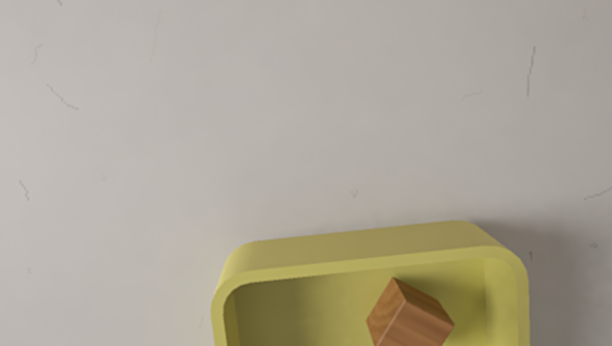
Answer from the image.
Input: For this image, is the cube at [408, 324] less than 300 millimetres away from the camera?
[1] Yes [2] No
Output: 1
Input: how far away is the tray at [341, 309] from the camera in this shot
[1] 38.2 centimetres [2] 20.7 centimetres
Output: 2
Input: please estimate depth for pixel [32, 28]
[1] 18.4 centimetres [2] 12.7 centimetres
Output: 1
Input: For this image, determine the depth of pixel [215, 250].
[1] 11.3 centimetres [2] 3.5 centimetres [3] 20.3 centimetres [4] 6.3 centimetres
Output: 3
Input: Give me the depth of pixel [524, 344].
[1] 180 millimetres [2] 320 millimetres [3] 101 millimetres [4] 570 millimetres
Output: 1
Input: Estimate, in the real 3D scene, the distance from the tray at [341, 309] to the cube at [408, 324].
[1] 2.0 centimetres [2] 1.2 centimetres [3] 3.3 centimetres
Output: 3
